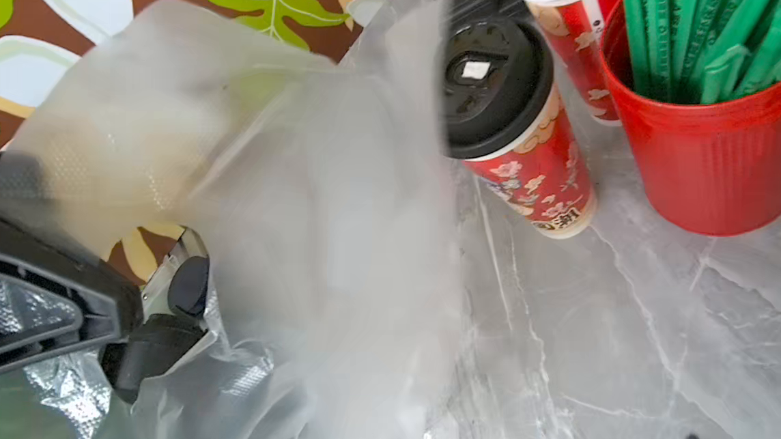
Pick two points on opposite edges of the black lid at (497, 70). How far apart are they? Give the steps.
Actual size ≈ 7.5 cm
Edge pixels: (497, 17), (497, 149)
Size in the image = 149 - 17 = 132 px
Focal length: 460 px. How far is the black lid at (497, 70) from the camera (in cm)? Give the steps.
Depth = focal length · actual size / size in the image = 460 · 7.5 / 132 = 26.1 cm
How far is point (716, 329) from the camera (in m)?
0.314
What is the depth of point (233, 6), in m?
0.625
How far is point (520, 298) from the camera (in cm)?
39.6
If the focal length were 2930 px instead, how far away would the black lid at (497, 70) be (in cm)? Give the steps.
Depth = focal length · actual size / size in the image = 2930 · 7.5 / 132 = 166.5 cm
